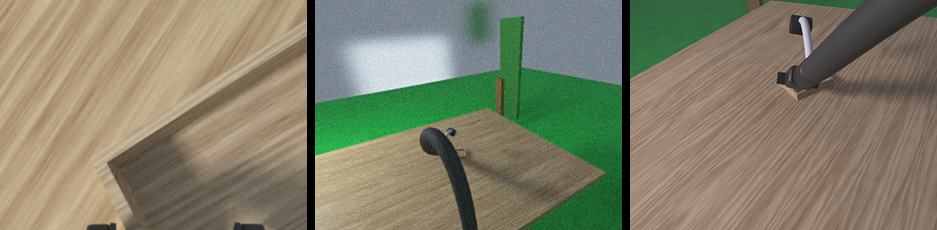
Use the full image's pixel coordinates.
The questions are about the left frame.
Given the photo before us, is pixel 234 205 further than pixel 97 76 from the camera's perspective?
No

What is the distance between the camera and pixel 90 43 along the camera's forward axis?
0.162 metres

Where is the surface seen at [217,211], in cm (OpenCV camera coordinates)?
(2.2, 3.4, 12.8)

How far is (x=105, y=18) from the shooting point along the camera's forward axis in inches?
6.43

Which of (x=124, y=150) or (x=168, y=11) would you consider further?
(x=168, y=11)

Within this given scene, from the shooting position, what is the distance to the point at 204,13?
6.00 inches

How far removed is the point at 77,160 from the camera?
149 millimetres

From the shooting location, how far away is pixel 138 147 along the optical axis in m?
0.131

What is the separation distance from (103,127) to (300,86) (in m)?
0.078

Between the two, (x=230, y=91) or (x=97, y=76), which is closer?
(x=230, y=91)

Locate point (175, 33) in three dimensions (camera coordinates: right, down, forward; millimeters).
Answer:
(9, -35, 153)

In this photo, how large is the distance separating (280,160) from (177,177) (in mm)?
37

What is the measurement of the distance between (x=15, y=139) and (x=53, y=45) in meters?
0.046

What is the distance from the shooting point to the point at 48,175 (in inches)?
5.91

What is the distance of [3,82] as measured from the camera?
0.168 meters

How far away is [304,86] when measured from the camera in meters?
0.132

